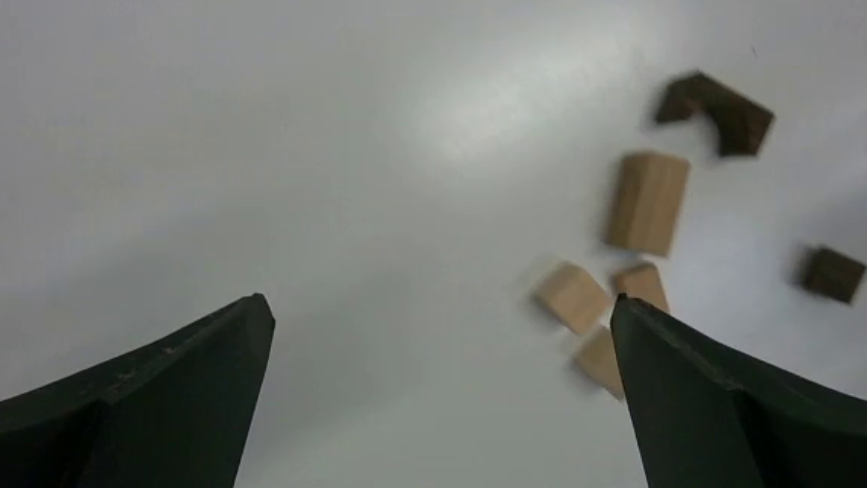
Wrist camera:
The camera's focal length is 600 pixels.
Please say which is farther from the gripper's fingertips: the light tan block @ [653, 175] or the dark brown cube @ [832, 274].
Answer:
The dark brown cube.
Give the horizontal direction the dark brown wooden block @ [741, 120] has to move in to be centred in the image.
Answer:
Left.
The dark brown cube @ [832, 274] remains still. In the picture, must the dark brown wooden block @ [741, 120] travel down or up to get to it?
Answer:
Down.
fingertips past the dark brown wooden block @ [741, 120] after moving the gripper 8.7 cm forward?
Answer:
No.
